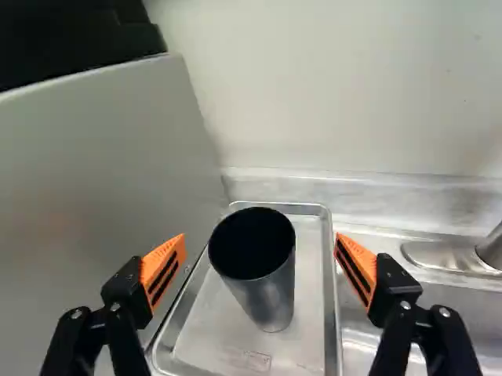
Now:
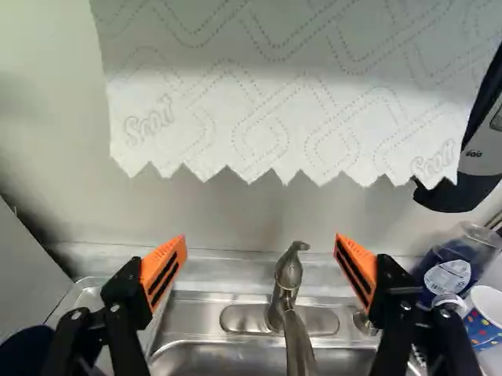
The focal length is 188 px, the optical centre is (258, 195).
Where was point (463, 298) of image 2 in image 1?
out of view
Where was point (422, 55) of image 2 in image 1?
out of view
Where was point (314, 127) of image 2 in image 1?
out of view
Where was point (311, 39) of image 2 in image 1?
out of view
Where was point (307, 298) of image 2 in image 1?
out of view
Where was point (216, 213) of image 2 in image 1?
[416, 110]
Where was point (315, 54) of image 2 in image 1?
out of view
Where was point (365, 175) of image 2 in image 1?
out of view
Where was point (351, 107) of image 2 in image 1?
out of view
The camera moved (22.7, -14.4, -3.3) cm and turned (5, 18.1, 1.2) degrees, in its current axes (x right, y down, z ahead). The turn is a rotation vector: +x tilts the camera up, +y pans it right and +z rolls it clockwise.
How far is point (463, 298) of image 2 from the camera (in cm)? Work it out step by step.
In image 1: out of view, so can't triangulate
Depth ≈ 37.2 cm
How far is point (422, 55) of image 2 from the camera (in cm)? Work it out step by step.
In image 1: out of view, so can't triangulate
Depth ≈ 9.1 cm
